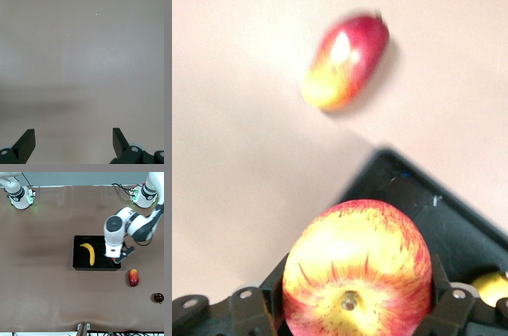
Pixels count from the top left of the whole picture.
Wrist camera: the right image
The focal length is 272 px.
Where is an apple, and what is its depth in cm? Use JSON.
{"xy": [354, 245], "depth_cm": 11.0}
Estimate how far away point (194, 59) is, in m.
0.365
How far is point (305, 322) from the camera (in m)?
0.114
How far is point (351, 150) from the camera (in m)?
0.338
